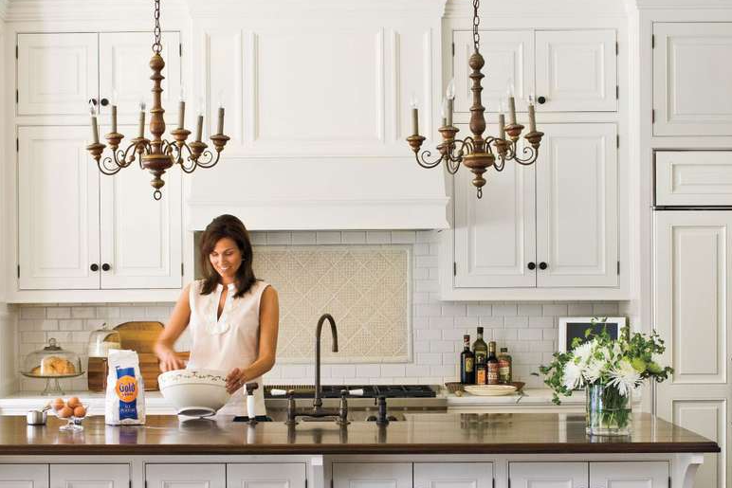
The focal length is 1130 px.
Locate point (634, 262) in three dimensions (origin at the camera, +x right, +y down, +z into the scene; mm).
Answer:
(1310, 91, 5602)

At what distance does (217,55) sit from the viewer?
5.59m

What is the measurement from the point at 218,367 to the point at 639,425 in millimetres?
1675

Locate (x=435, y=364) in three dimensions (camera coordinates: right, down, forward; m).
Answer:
(0.37, 0.64, 6.00)

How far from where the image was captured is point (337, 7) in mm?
5629

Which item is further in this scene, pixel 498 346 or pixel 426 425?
pixel 498 346

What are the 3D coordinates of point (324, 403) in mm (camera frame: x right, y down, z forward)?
(-173, 669, 4729)

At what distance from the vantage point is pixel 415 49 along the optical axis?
18.6ft

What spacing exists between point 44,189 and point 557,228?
2.57m

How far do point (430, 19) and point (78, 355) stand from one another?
251 cm

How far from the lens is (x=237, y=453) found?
3.73 metres

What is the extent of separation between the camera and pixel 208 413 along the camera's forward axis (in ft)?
13.7

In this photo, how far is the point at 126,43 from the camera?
5.65 m

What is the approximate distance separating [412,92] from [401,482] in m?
2.27

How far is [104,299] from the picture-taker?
5.63m

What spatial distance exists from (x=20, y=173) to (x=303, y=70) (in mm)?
1502

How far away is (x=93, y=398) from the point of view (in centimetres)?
557

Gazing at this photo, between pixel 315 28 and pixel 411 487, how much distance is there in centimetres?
254

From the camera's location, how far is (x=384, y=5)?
565cm

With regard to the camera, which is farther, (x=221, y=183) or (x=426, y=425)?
(x=221, y=183)

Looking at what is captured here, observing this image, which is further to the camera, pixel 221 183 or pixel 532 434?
pixel 221 183
